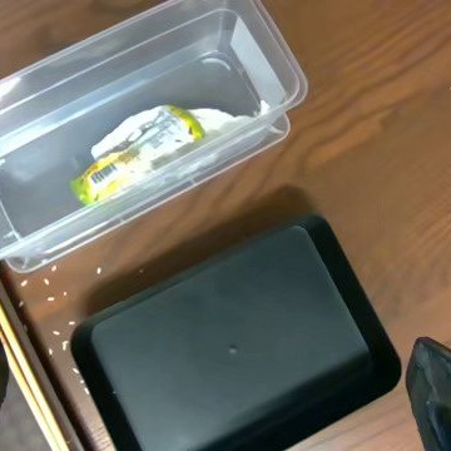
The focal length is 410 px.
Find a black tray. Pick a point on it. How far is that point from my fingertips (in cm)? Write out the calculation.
Where the fingertips would meet: at (200, 372), depth ≈ 9.5 cm
Black tray: at (243, 352), depth ≈ 40.7 cm
Forward = object depth - fingertip depth = 40.7 - 9.5 = 31.2 cm
Right of the fingertips ≈ 4.2 cm
Down from the fingertips ≈ 9.5 cm
Total distance = √(forward² + right² + down²) = √(31.2² + 4.2² + 9.5²) = 32.9 cm
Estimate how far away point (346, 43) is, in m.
0.456
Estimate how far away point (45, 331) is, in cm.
40.5
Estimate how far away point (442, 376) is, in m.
0.082
